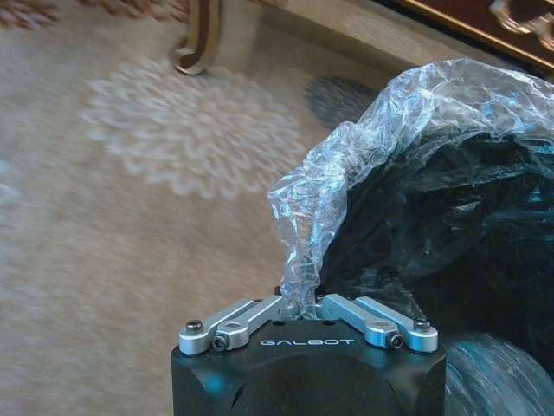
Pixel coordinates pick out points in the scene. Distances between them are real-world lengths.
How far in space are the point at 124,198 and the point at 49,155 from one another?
0.14 meters

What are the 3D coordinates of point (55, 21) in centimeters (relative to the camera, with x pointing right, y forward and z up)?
(-50.2, 76.1, 43.0)

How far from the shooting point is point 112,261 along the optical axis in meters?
0.48

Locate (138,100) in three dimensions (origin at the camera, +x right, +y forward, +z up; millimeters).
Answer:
(-289, 696, 230)

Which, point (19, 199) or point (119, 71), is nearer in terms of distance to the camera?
point (19, 199)

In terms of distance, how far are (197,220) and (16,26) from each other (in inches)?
23.17

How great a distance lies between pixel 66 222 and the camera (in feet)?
1.60

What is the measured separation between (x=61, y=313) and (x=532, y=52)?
38.86 inches

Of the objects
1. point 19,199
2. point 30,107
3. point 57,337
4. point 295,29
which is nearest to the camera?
point 57,337

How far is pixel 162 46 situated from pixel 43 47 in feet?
0.83

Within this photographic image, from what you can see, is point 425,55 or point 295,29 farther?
point 425,55

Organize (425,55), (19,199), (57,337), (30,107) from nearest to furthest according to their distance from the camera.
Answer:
(57,337)
(19,199)
(30,107)
(425,55)

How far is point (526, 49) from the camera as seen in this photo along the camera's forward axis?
723 mm

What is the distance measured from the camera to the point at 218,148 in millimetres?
689

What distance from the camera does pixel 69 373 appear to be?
38.1 cm

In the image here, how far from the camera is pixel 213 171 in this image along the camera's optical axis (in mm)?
648

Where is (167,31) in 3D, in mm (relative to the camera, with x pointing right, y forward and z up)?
(-294, 894, 477)

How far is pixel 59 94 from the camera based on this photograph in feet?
2.08

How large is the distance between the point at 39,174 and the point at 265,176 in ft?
1.25

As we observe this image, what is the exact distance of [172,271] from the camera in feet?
1.63

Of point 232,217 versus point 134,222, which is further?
point 232,217

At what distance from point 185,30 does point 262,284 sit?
760mm

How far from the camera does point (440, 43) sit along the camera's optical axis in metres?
1.72
